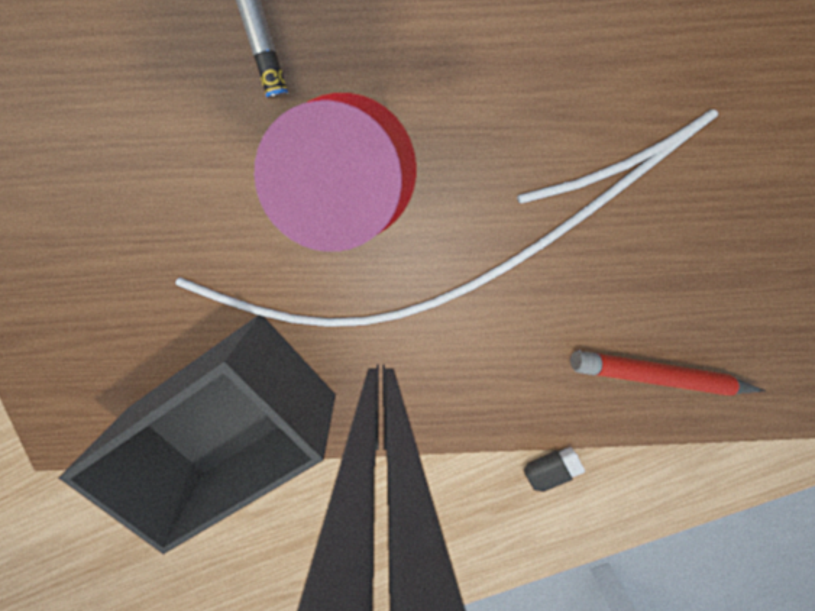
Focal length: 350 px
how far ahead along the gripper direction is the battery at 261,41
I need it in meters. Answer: 0.103
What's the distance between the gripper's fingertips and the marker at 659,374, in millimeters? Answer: 212
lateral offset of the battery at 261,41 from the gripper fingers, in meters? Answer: left: 0.054
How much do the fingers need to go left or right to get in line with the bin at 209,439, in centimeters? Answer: left: 11.9
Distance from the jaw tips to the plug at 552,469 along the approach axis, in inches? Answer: 4.0
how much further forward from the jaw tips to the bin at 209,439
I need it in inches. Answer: 4.4
